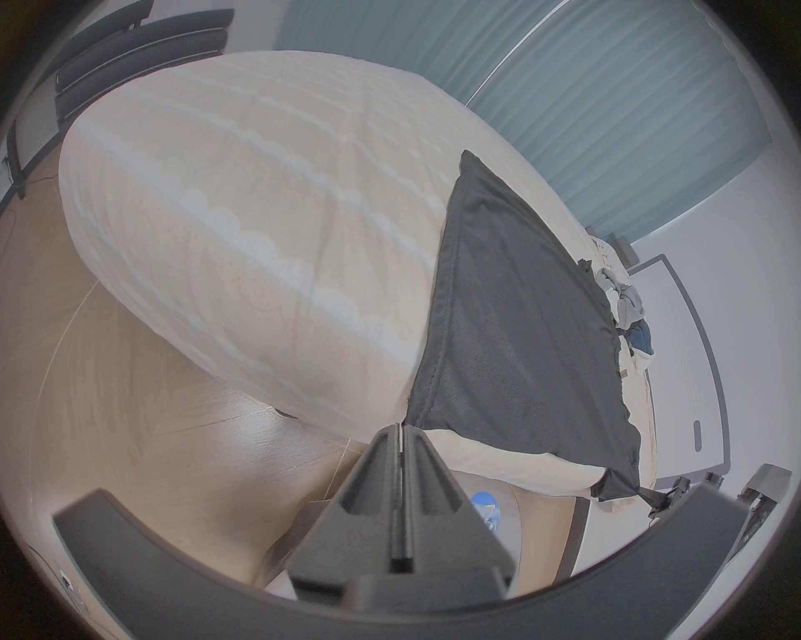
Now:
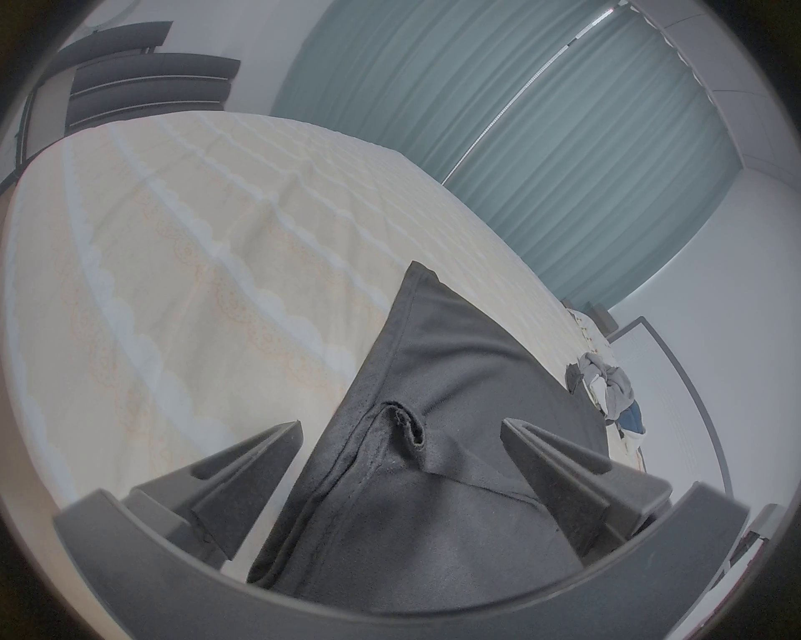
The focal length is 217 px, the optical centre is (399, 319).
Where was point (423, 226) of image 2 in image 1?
[460, 139]
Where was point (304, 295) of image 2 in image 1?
[406, 168]
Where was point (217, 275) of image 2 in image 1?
[353, 151]
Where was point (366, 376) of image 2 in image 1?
[453, 211]
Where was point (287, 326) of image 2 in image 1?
[403, 182]
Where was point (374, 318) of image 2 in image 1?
[447, 188]
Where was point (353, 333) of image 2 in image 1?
[438, 193]
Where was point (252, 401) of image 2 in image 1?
[399, 210]
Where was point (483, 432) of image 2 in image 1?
[521, 266]
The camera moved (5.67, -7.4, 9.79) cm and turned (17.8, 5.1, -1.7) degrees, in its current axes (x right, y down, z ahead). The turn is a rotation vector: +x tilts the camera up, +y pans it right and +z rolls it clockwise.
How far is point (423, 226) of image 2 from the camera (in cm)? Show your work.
In image 1: (460, 139)
Lens distortion: too large to triangulate
Estimated depth: about 37.8 cm
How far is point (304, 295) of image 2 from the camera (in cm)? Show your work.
In image 1: (406, 168)
Lens distortion: too large to triangulate
Estimated depth: about 14.3 cm
